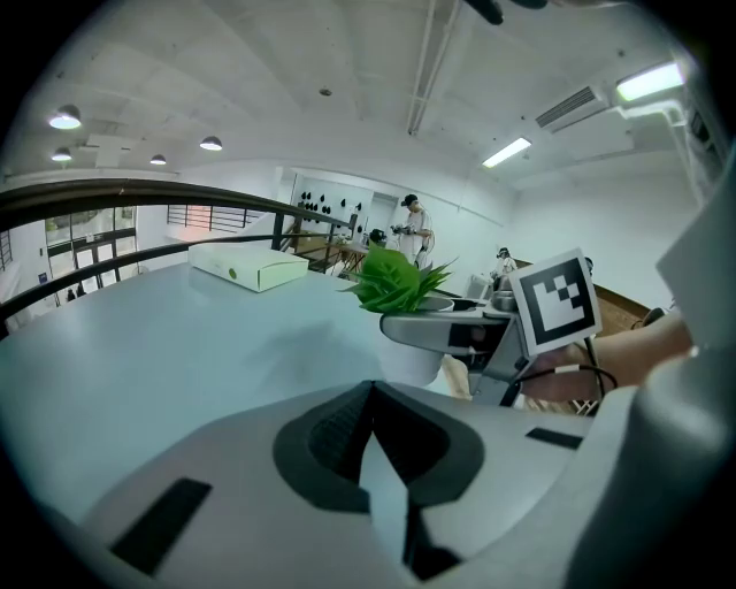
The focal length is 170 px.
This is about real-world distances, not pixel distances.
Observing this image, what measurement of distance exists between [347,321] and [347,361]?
0.129 meters

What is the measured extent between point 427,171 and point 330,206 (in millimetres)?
3254

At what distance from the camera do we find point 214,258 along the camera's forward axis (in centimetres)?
38.1

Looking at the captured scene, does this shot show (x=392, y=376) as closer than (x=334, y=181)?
Yes

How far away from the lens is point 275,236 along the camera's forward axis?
1.100 metres

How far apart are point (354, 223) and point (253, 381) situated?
3.986m

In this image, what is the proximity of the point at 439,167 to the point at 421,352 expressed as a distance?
4.248 m

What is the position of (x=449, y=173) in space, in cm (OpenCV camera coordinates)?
(173.0, -262.6, 304.0)

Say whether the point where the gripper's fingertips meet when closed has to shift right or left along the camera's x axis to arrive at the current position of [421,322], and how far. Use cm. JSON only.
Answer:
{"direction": "right", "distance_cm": 3.8}

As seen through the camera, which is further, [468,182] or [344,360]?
[468,182]

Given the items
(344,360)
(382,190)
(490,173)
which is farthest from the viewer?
(382,190)

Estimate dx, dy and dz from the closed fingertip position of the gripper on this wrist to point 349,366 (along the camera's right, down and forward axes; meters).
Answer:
(-0.037, 0.056, 0.147)

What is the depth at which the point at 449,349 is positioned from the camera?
13.5cm

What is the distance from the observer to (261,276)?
37.2cm

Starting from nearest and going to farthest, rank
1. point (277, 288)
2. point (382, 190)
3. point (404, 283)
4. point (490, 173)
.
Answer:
point (404, 283)
point (277, 288)
point (490, 173)
point (382, 190)

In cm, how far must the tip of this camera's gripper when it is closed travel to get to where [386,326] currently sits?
5.8

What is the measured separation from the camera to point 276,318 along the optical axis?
0.317 metres

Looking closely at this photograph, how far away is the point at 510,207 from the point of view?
3.094 metres

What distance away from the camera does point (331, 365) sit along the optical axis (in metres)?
0.249

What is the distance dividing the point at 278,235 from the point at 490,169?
446.7cm

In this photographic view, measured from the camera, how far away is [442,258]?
371.7 centimetres

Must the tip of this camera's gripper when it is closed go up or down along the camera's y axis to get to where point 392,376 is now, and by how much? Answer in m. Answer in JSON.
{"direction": "down", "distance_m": 0.046}

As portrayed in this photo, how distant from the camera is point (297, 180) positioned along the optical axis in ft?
15.422

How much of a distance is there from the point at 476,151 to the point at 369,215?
339.3cm

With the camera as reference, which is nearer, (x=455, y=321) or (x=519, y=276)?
(x=519, y=276)

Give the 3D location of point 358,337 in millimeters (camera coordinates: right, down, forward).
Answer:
(-19, 83, 338)

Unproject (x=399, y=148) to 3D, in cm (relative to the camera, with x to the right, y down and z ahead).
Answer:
(66.9, -310.9, 297.8)
